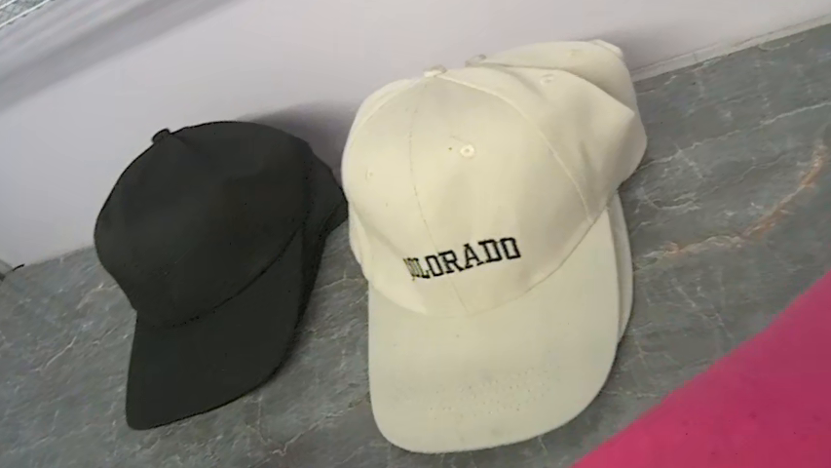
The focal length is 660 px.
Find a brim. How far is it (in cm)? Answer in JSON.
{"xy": [474, 382], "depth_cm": 38.6}
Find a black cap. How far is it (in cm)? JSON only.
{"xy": [222, 212], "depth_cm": 48.1}
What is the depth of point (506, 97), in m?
0.358
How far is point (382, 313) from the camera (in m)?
0.458
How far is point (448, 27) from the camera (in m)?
0.502
